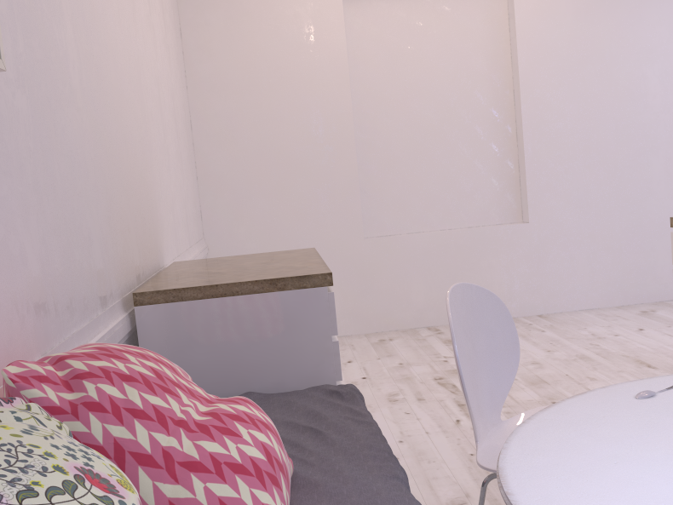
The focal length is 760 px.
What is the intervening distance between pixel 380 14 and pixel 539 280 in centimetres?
229

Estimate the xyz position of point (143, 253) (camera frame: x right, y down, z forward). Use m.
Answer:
(-0.76, 0.00, 2.96)

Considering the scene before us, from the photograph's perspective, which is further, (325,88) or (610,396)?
(325,88)

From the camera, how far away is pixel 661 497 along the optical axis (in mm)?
1121

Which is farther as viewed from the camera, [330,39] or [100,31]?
[330,39]

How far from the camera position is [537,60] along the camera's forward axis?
5.52 meters

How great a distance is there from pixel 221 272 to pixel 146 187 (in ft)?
2.03

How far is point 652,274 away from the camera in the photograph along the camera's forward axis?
18.8 ft

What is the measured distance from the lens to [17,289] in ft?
4.95

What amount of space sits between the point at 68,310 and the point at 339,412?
2.64 ft

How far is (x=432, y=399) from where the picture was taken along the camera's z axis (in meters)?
3.81

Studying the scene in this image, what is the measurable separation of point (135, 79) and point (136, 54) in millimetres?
158

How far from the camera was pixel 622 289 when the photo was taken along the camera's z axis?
5.72 meters

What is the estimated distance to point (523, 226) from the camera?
5.61 m

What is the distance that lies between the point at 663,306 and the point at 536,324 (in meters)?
1.03

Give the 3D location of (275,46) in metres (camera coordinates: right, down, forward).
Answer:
(-0.43, -1.46, 5.35)

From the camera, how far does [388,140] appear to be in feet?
18.4

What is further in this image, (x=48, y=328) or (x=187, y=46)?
(x=187, y=46)

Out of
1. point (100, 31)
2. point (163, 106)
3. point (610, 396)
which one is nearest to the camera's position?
point (610, 396)

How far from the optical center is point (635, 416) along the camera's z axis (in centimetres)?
148

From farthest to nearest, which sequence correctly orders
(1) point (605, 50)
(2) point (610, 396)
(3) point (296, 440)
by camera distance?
(1) point (605, 50) > (3) point (296, 440) > (2) point (610, 396)

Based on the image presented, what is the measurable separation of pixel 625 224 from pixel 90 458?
5.41 metres

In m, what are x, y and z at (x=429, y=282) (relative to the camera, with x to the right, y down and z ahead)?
(0.69, 0.22, 5.59)
